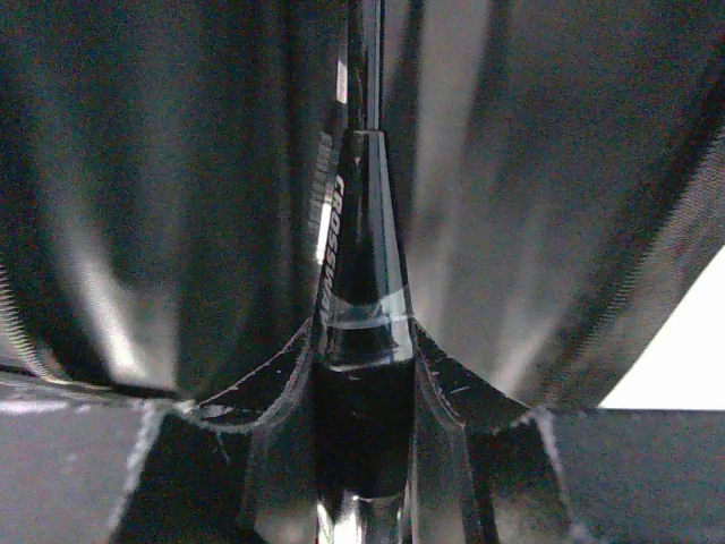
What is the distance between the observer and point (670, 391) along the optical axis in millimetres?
157

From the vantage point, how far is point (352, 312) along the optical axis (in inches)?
3.82

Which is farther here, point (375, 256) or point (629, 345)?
point (629, 345)

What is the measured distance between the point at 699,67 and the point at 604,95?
0.083ft

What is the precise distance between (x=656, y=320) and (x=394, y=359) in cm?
10.9

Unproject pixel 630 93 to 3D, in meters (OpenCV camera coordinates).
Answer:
(0.085, -0.055, 0.135)

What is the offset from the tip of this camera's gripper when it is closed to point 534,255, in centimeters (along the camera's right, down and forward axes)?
(7.2, -2.2, 2.9)

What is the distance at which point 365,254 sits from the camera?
94 mm

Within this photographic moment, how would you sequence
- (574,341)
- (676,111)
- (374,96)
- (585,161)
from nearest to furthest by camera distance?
(374,96), (676,111), (585,161), (574,341)

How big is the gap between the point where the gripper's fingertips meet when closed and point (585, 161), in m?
0.10

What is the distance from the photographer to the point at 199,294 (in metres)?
0.20

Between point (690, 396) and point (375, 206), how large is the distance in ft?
0.47

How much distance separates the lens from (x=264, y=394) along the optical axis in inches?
3.18

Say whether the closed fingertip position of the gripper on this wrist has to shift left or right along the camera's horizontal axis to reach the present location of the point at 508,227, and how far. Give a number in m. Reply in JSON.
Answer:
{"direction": "right", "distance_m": 0.063}

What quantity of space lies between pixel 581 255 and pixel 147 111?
175 mm

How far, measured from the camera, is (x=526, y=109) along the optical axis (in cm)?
16.0

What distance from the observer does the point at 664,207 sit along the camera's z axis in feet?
0.45

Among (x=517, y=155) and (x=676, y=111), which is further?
(x=517, y=155)

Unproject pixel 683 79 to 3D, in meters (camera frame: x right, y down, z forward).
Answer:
(0.094, -0.055, 0.125)

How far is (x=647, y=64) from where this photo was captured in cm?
13.0

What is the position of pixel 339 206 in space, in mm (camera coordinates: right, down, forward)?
(-5, -13, 94)

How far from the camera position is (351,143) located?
3.53 inches

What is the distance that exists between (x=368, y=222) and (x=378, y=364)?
0.102ft

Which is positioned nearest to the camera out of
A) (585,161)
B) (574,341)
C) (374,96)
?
(374,96)

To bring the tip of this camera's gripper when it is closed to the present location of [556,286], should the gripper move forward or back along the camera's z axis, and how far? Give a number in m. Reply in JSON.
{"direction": "forward", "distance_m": 0.026}

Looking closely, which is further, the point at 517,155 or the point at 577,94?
the point at 517,155

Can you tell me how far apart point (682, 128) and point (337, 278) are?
116mm
